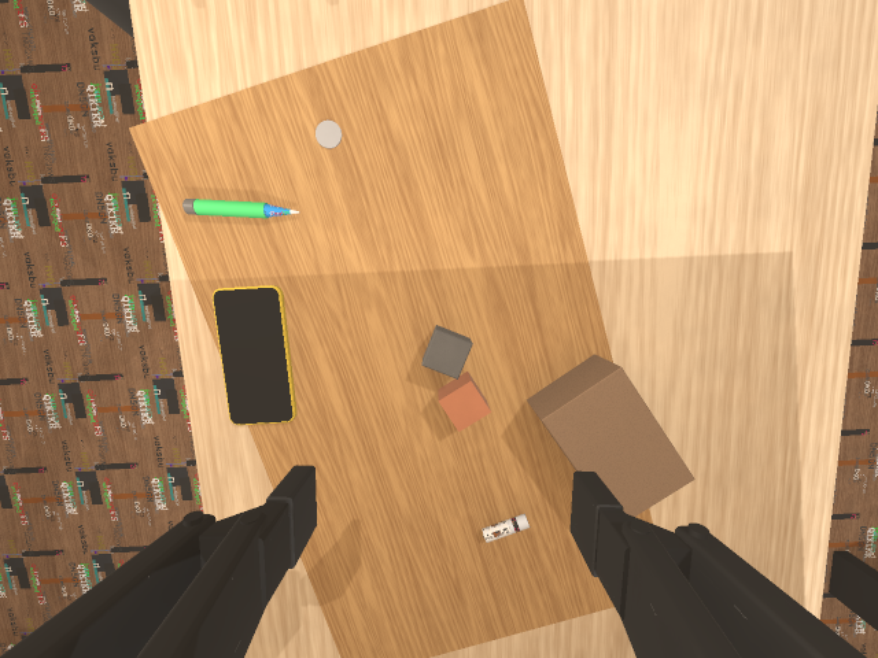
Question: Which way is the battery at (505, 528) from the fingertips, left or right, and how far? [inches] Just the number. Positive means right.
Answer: 2.6

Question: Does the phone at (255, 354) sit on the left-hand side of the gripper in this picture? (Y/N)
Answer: Y

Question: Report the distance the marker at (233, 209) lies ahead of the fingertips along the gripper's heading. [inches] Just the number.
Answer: 9.0

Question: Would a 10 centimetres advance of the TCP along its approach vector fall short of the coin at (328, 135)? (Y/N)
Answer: Y

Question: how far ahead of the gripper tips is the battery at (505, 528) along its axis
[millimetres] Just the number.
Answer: 242

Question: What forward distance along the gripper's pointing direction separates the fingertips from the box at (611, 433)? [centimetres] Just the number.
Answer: 19.8

